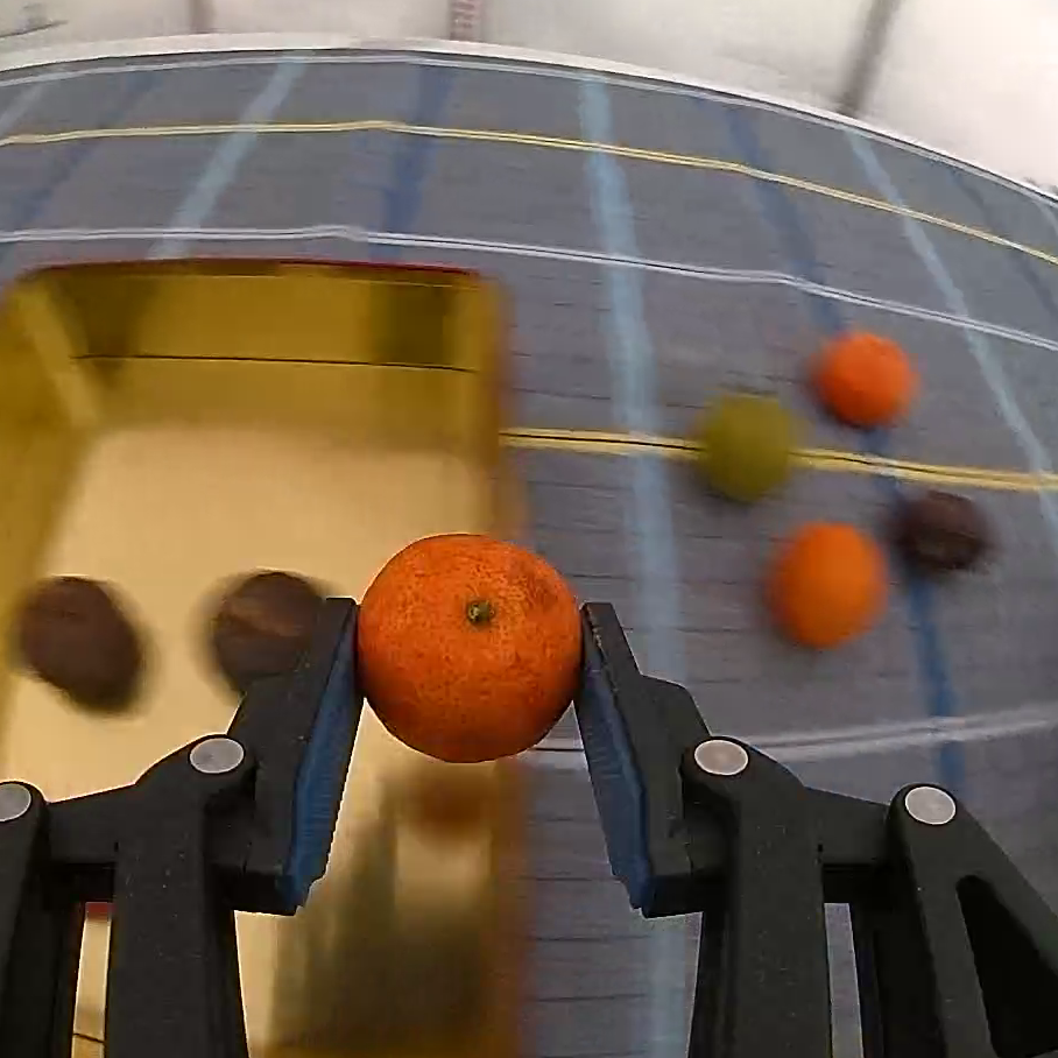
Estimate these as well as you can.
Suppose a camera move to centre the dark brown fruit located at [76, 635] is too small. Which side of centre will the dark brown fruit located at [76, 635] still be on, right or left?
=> Left.
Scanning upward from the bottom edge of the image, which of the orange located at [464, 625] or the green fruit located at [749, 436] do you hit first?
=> The orange.
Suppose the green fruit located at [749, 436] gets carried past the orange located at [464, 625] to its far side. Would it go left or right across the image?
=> Left.
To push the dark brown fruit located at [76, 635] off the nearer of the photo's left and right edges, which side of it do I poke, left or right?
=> Right.
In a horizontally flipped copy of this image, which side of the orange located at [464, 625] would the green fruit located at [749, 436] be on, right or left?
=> Left.
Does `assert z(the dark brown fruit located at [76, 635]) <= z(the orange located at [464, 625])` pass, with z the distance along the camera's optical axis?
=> No.
